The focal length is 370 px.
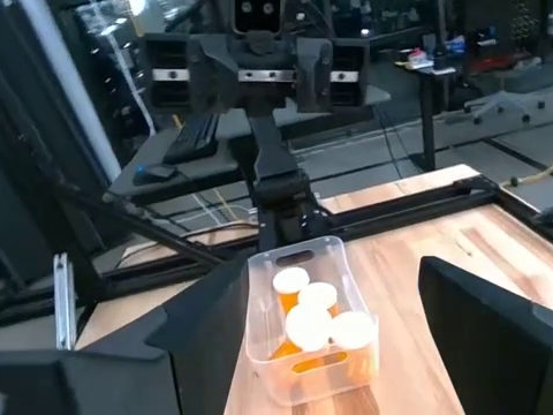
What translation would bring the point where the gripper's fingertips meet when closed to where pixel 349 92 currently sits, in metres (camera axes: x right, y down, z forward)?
(0.049, -0.124, 0.230)

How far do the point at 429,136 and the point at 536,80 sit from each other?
1.873 meters

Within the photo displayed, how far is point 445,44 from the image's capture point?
245.2cm

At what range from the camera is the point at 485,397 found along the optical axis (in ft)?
0.234

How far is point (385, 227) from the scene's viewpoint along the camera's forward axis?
65.5 cm

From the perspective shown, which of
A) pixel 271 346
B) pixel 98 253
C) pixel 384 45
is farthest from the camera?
pixel 384 45

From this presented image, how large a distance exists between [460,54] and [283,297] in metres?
2.403

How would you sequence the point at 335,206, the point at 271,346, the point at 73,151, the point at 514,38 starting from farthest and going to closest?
the point at 73,151
the point at 514,38
the point at 335,206
the point at 271,346

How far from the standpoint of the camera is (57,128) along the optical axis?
2.882 metres

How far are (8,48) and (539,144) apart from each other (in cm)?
391.4

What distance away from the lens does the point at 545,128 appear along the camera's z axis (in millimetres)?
3014

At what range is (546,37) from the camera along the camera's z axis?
2015 mm

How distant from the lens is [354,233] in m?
0.657

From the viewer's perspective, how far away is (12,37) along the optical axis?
105.02 inches

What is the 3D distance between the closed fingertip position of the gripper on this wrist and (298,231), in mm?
530

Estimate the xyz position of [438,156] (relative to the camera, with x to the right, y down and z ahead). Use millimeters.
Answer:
(1363, -431, 3039)

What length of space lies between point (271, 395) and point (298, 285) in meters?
0.129

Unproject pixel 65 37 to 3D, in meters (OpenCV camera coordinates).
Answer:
(-1.760, -1.421, 3.225)

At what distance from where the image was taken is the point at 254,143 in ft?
3.152

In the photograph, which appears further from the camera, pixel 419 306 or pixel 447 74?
pixel 447 74

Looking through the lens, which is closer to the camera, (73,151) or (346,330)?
(346,330)

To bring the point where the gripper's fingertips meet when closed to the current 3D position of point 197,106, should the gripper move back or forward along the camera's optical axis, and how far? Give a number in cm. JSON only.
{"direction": "forward", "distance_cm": 21.2}

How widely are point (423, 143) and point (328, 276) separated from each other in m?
2.529

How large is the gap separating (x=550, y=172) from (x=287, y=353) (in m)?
2.736

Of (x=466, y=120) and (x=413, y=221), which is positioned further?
(x=466, y=120)

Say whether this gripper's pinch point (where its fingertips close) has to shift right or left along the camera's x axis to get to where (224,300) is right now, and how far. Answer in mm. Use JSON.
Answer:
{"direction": "left", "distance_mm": 30}

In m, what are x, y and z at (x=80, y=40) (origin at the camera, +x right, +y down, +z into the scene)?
(-1.710, -1.455, 3.364)
